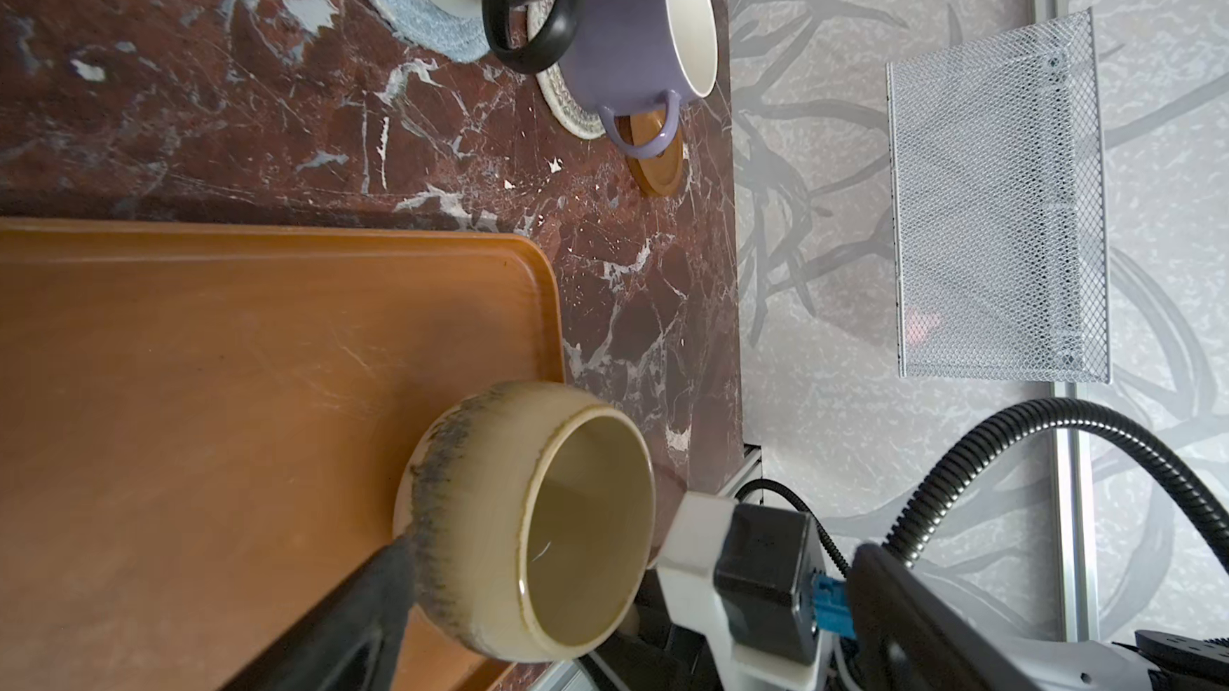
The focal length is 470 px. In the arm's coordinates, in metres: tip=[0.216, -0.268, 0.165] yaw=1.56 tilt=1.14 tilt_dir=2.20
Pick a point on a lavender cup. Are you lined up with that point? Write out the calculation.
Lavender cup: at (642, 56)
Going straight down, the gripper lands at: (250, 479)
Offset right in the image: about 0.159 m
Offset up in the image: about 0.213 m
Image right, in the arm's axes = (cos(yaw), sin(yaw)) = (cos(1.56), sin(1.56)) = (0.011, 1.000)
Image up, in the arm's axes = (-sin(yaw), cos(yaw)) = (-1.000, 0.011)
Move = offset right * image right + offset up * image up = 0.159 * (0.011, 1.000) + 0.213 * (-1.000, 0.011) = (-0.211, 0.161) m
Goal = tip + move = (0.216, -0.268) + (-0.211, 0.161) = (0.005, -0.107) m
Distance to move = sqrt((-0.211)^2 + 0.161^2) = 0.265 m
Lined up (within 0.02 m)? 0.265 >= 0.02, so no
